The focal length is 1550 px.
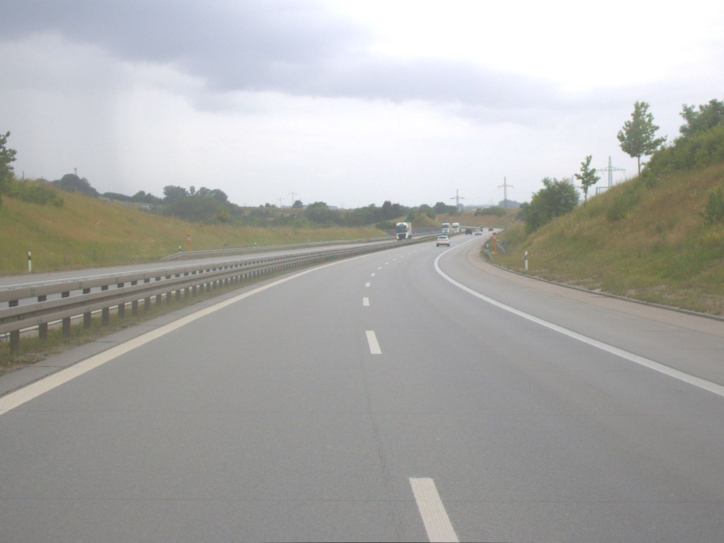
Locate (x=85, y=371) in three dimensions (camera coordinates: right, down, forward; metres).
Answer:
(-3.26, 1.17, 18.33)

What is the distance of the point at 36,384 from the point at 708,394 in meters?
7.09

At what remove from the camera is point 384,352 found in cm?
2187

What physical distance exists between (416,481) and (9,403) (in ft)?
18.8

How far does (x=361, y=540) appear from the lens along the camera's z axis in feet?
26.5

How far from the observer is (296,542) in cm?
792

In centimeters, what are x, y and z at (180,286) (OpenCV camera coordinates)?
(-426, 34, 3648)

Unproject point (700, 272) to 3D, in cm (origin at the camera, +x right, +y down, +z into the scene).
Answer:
(1048, 3, 4790)

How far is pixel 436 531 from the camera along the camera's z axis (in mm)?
8263

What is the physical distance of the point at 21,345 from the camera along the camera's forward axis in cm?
2218

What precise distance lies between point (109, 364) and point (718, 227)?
39.8 meters

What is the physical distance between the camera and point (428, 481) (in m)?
10.0

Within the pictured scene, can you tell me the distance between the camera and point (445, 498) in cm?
947

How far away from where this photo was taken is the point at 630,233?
78.3 metres

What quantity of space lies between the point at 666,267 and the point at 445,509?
4596cm

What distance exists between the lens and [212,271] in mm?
43792

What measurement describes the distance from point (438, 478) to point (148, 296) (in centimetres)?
2165
